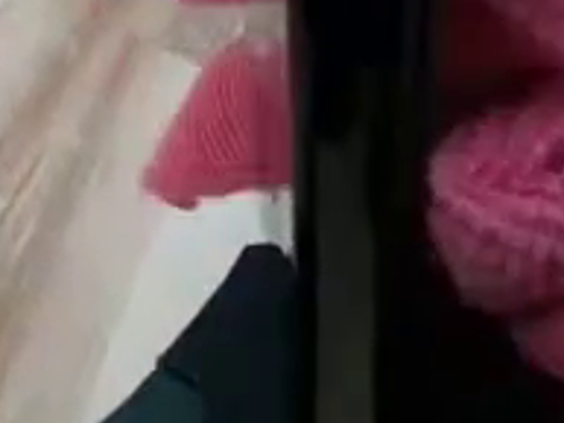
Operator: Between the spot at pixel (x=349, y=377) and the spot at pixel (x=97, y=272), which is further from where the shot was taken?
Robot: My answer is the spot at pixel (x=97, y=272).
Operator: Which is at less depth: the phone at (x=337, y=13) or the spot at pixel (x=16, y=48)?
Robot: The phone at (x=337, y=13) sits closer.
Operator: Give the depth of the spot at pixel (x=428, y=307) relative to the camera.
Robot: 80mm or so.
